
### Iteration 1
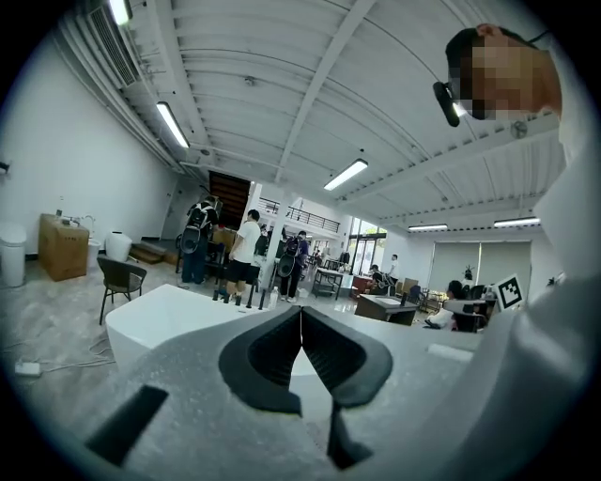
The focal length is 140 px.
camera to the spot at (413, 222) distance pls 11.2 feet
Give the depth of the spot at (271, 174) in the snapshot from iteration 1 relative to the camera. 11.0 feet
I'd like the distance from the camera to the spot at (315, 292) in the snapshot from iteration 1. 12.2 feet

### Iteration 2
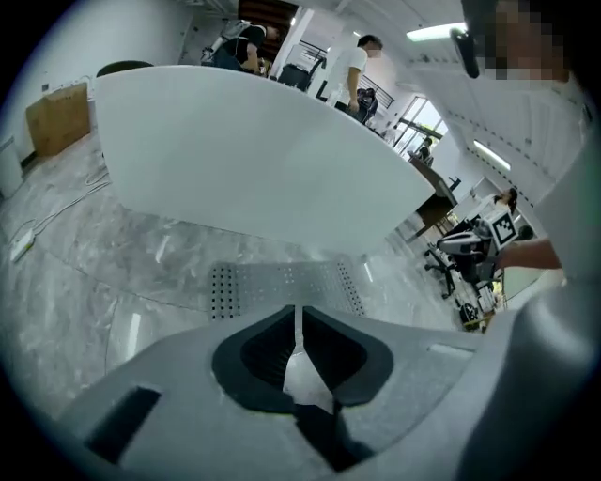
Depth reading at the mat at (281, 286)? 1.8 feet
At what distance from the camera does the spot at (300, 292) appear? 1.9 feet
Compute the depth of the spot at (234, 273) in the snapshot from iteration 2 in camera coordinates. 1.7 feet
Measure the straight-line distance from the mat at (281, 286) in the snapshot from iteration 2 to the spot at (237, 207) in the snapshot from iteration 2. 1.2 feet
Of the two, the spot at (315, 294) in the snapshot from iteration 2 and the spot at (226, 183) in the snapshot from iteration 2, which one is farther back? The spot at (315, 294) in the snapshot from iteration 2
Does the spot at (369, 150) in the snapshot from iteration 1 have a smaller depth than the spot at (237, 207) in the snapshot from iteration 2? Nope
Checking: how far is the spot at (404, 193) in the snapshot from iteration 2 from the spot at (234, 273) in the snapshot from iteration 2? 2.6 feet
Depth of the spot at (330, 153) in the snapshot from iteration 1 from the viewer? 7.2 feet
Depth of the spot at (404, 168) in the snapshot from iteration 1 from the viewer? 6.3 feet
